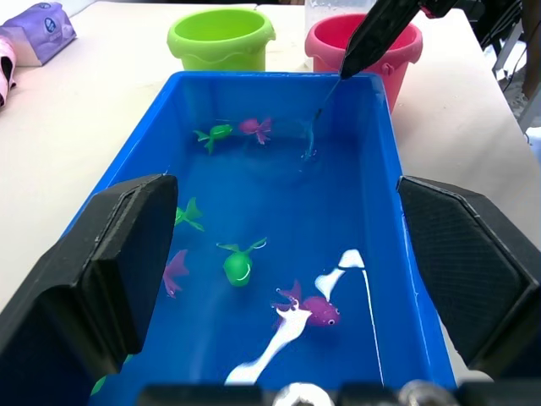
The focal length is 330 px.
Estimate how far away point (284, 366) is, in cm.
18.3
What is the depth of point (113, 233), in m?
0.062
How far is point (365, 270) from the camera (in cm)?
21.7
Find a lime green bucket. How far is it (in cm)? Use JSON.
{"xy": [209, 46], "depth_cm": 32.0}
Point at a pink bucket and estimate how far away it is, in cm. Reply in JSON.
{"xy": [327, 48], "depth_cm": 29.2}
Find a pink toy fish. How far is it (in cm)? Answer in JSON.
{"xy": [250, 127], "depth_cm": 32.4}
